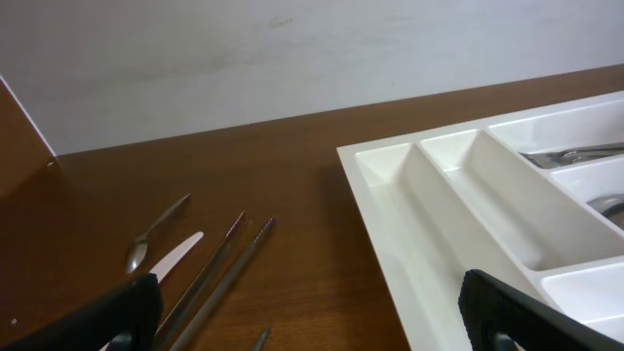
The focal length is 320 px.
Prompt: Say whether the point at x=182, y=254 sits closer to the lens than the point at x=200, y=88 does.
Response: Yes

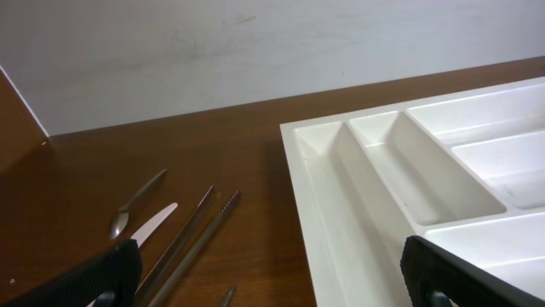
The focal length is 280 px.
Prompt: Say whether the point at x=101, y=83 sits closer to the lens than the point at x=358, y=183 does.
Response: No

